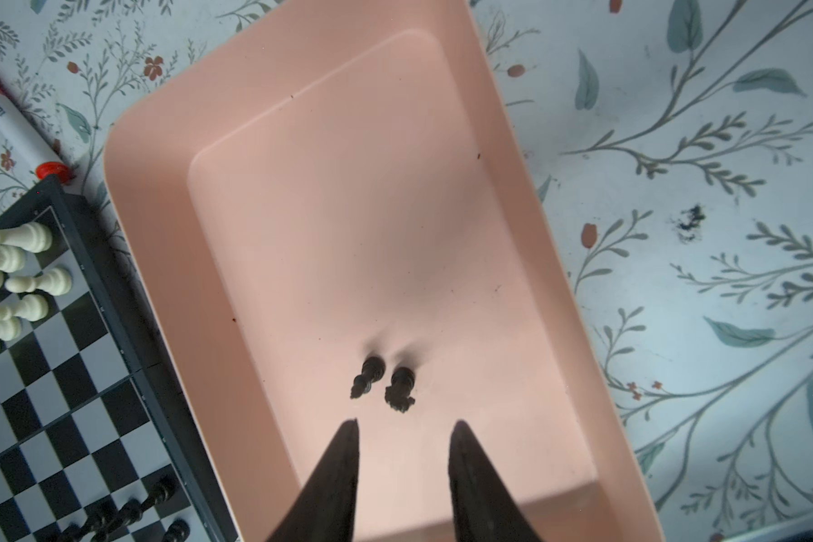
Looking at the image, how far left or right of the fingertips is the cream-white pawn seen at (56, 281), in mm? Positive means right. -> -205
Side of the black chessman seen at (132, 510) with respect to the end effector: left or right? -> left
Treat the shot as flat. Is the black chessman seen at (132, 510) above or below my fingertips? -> Below.
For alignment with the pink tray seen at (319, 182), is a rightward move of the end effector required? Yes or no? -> No.
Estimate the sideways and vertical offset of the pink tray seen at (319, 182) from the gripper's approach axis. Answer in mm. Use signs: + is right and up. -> (-46, 49)
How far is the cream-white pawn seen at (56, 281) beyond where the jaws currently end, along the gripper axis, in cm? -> 9.8
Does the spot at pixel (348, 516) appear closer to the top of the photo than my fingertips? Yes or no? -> No.
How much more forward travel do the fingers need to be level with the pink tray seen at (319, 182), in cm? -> 11.2
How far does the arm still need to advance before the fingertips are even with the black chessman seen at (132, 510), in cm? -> 3.4
